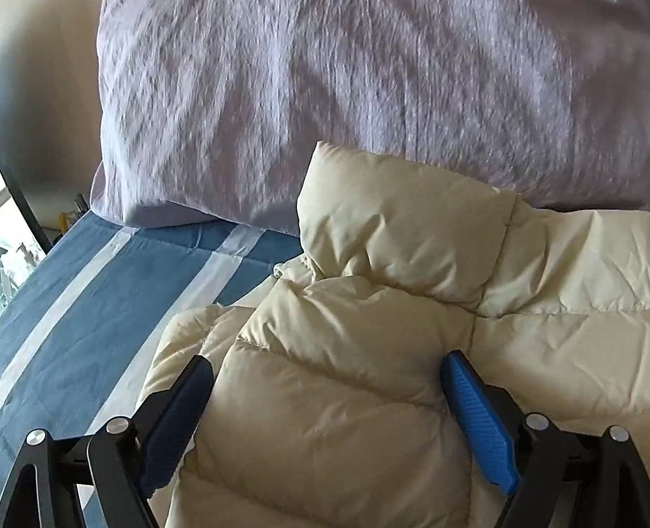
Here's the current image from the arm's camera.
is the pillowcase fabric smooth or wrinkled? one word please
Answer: wrinkled
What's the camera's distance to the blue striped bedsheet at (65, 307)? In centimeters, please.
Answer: About 20.8cm.
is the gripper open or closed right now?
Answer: it's open
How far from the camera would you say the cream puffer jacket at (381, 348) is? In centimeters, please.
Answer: About 10.4cm.
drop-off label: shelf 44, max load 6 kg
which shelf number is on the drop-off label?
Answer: the label says shelf 44.
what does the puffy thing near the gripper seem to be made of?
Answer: it looks like a padded, quilted fabric with a slight sheen.
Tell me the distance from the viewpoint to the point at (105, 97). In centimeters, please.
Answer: About 22.0cm.
